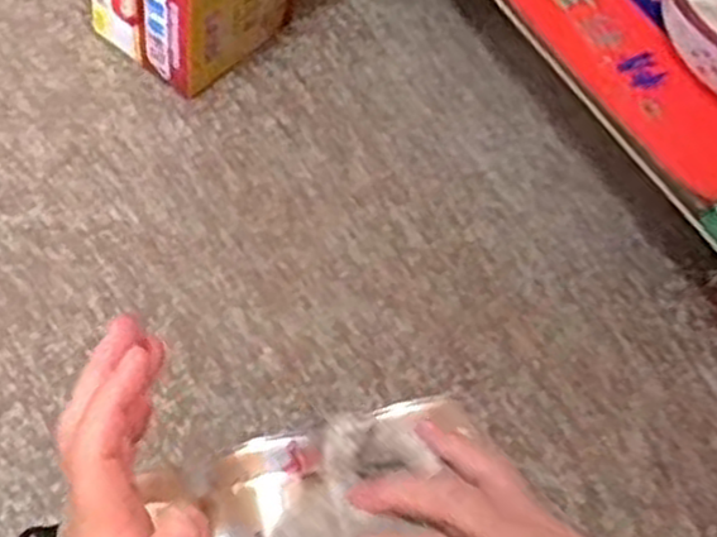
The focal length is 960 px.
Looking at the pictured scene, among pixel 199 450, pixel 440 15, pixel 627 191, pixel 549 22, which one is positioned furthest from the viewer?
pixel 440 15

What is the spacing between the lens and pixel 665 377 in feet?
3.71

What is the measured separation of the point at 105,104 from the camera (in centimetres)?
119.0

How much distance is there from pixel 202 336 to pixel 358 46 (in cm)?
49.6

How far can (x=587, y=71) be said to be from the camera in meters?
1.12

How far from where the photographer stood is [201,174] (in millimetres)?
1163

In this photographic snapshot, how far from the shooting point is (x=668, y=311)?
1178 millimetres

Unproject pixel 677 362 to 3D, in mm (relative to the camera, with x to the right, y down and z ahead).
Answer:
(358, 106, 1141)

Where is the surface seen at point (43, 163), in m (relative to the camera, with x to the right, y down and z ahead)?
(-0.382, -0.128, 1.136)

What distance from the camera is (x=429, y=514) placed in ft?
1.22

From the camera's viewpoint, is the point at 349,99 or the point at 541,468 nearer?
the point at 541,468

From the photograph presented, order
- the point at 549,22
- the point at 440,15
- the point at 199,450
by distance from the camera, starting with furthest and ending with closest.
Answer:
the point at 440,15 > the point at 549,22 > the point at 199,450

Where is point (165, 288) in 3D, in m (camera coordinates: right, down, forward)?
(-0.219, 0.023, 1.075)

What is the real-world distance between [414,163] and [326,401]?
348mm

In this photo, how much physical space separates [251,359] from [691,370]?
1.642 feet

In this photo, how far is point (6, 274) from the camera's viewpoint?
1050mm

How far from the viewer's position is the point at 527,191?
123.1cm

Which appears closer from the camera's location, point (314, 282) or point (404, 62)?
point (314, 282)

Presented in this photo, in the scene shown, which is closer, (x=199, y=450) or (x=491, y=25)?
(x=199, y=450)

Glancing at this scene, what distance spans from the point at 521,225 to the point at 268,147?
32.3 centimetres

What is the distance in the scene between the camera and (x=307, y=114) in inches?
48.58

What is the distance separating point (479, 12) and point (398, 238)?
370 millimetres

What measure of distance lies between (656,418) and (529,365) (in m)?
0.15
